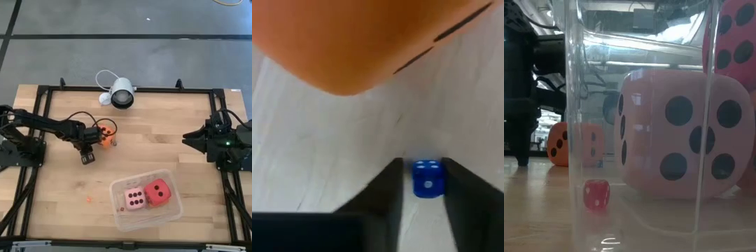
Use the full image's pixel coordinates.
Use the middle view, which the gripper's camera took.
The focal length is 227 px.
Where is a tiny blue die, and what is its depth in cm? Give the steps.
Location: (427, 178)
Endpoints: (428, 160), (428, 198)
Size in pixels = 198 − 160 = 38 px
Physical size ≈ 1.7 cm
Depth = focal length × physical size ÷ size in pixels = 227 × 1.7 ÷ 38 = 10.2 cm
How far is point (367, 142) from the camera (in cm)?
10.9
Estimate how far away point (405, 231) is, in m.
0.12
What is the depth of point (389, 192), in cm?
7.1
